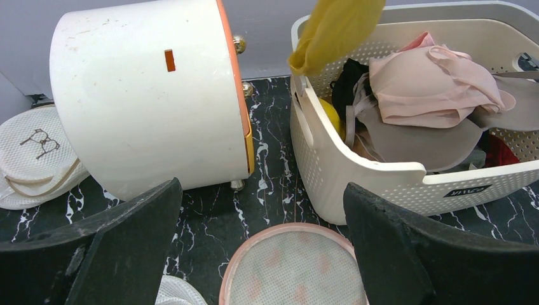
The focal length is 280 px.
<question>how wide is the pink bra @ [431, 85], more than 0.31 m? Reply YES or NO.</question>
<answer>NO</answer>
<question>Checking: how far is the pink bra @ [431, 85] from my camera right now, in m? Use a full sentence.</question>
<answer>The range from the camera to the pink bra @ [431, 85] is 0.353 m.</answer>
